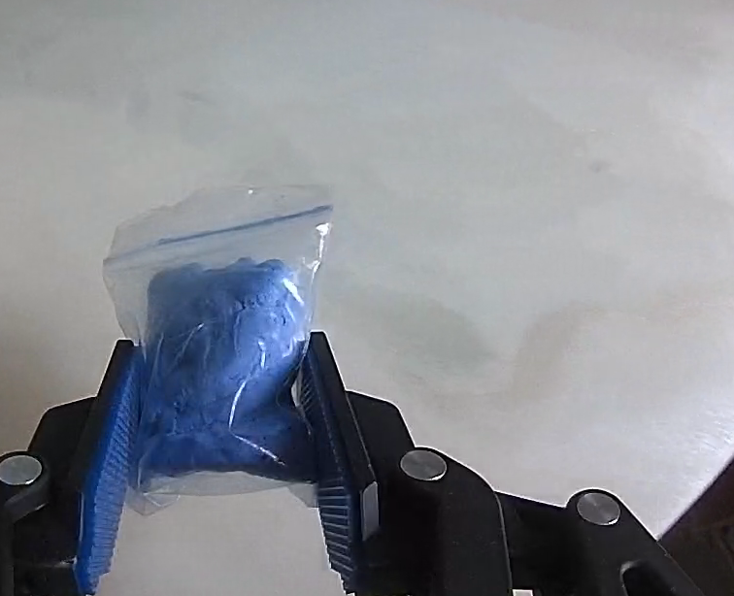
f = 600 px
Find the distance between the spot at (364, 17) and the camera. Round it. 25 centimetres
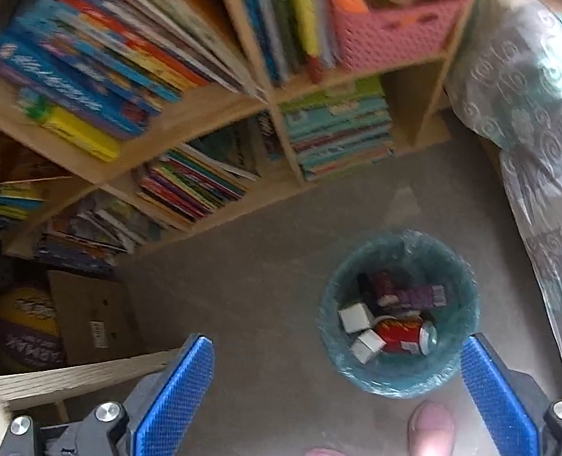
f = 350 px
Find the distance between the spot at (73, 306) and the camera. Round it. 60 centimetres
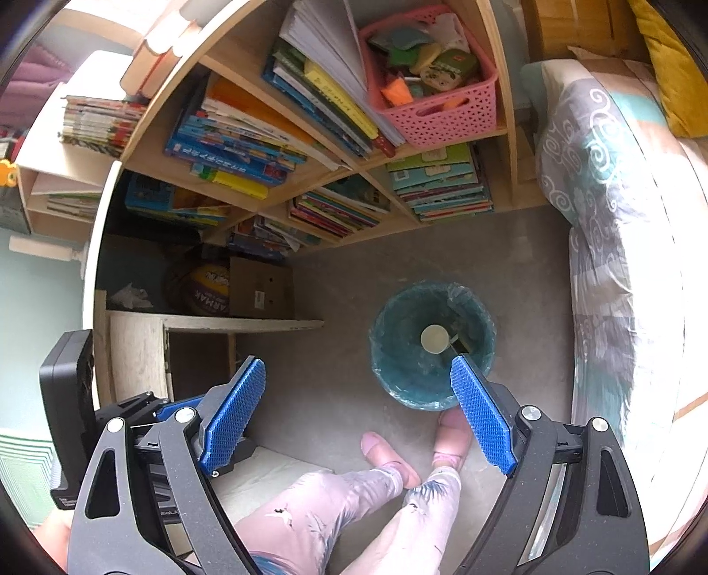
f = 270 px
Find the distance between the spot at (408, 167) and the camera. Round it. 56 centimetres
